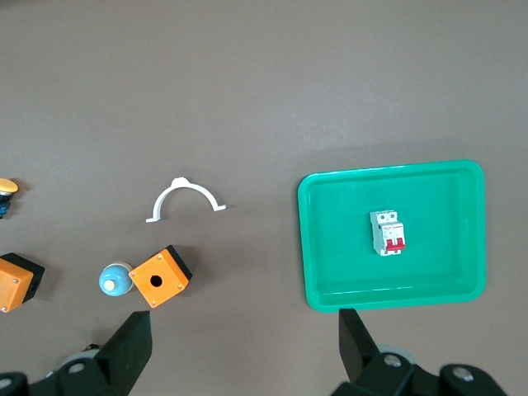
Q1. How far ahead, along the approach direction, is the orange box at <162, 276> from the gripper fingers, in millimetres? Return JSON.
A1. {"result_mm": 387}

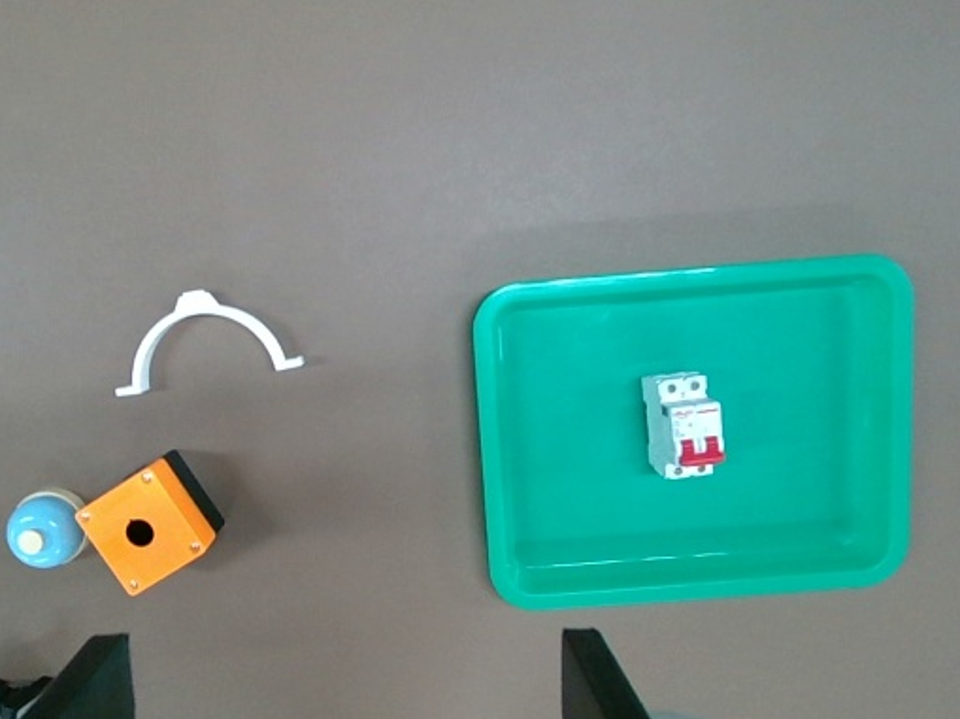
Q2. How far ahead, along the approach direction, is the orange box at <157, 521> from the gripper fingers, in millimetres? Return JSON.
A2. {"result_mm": 377}

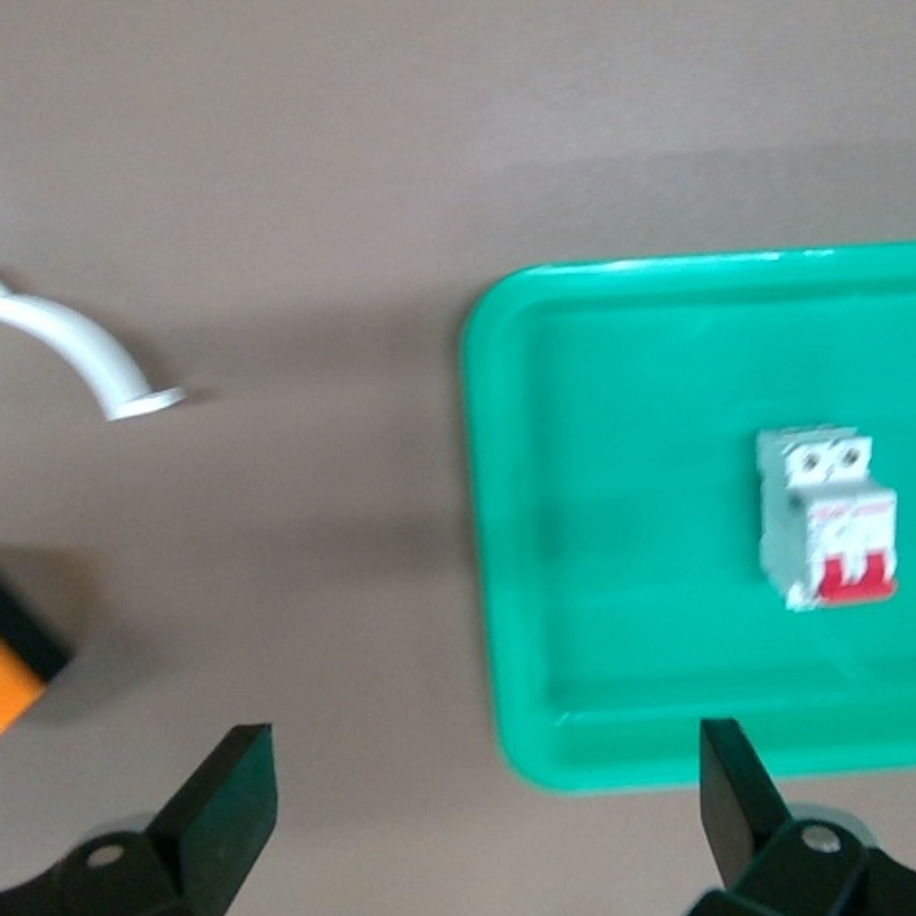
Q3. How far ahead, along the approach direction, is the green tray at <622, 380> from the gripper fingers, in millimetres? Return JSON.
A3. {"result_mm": 193}

